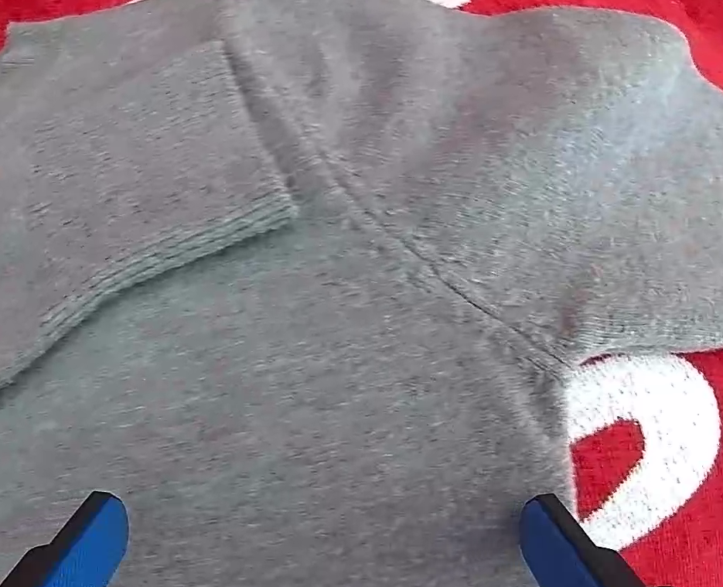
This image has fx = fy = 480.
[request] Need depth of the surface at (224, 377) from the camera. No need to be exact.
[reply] 12 cm
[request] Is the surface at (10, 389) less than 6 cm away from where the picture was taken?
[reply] no
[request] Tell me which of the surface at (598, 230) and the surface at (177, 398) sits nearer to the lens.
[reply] the surface at (177, 398)
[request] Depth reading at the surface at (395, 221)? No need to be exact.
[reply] 13 cm
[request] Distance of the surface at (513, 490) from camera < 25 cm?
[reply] yes
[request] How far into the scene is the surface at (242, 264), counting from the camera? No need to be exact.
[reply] 13 cm
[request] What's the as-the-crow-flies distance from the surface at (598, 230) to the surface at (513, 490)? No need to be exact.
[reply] 8 cm
